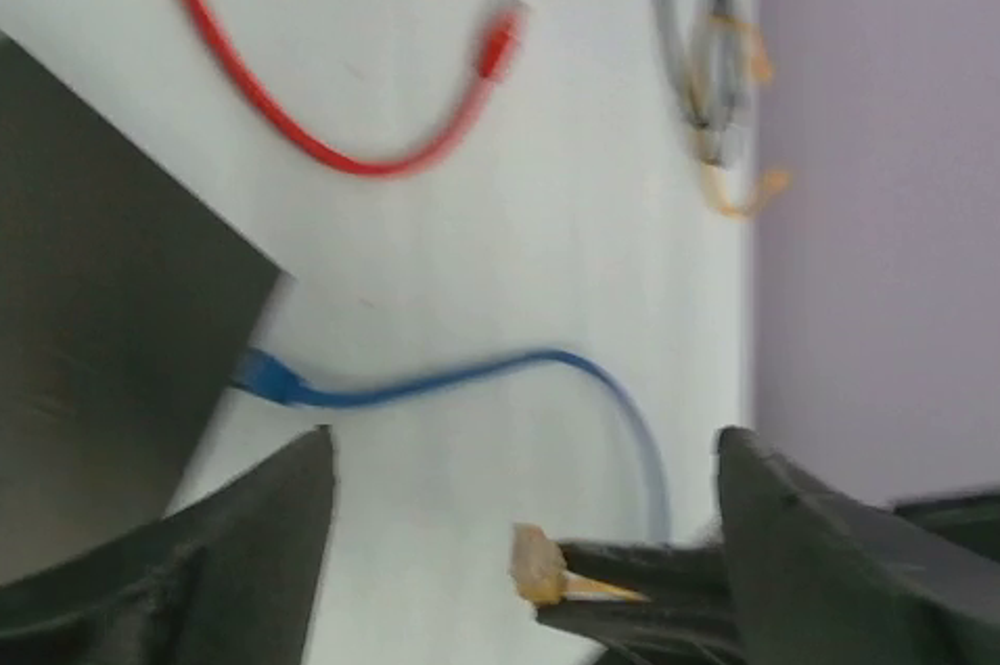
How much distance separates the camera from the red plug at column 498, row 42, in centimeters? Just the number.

37.2

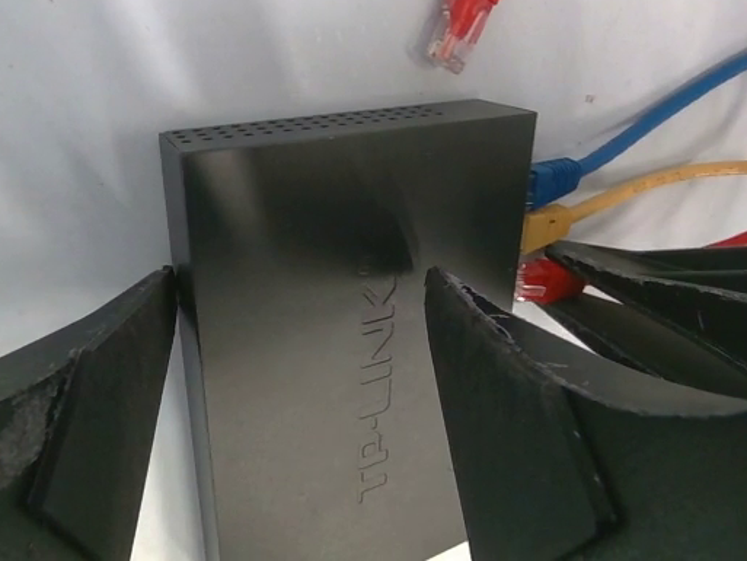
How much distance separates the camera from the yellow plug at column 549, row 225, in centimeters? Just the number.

19.0

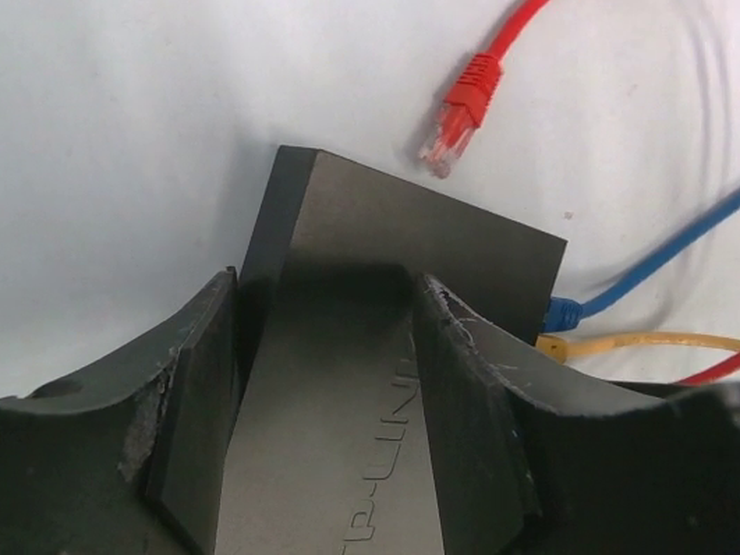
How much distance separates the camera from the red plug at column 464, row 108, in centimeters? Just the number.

17.2

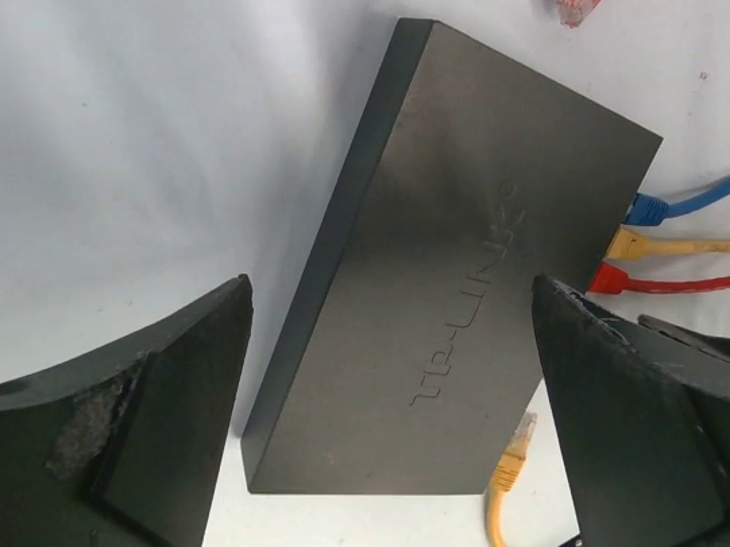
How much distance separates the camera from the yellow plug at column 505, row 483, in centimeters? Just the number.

24.9

